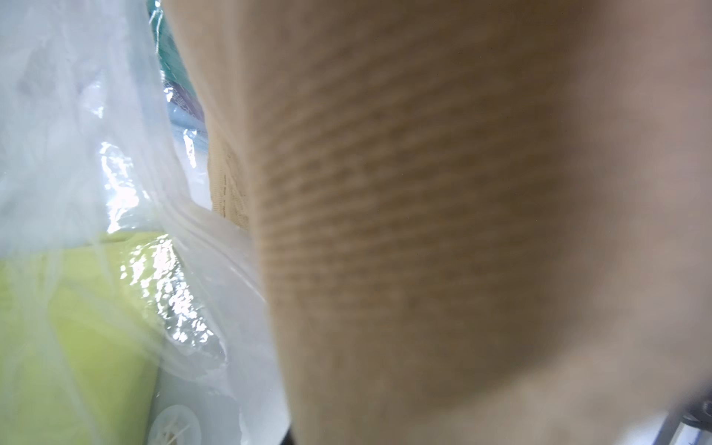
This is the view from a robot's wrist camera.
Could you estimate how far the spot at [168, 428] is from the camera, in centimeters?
approximately 23.8 centimeters
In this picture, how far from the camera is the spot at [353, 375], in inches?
approximately 2.4 inches
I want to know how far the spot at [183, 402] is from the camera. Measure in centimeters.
approximately 24.2 centimeters
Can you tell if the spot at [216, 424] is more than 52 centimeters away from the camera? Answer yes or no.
no
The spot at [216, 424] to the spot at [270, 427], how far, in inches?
approximately 2.1 inches
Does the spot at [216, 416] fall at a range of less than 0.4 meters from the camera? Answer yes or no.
yes
